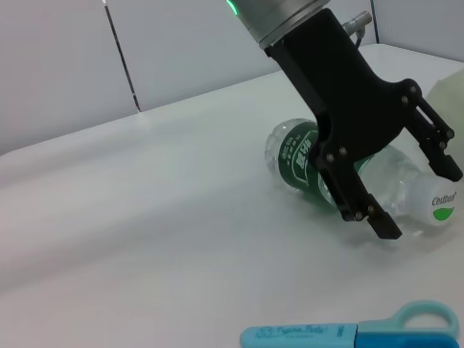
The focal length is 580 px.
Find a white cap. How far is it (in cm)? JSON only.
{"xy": [432, 197], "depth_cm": 38.4}
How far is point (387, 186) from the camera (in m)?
0.41
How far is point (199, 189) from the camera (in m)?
0.56
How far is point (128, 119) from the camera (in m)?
0.82
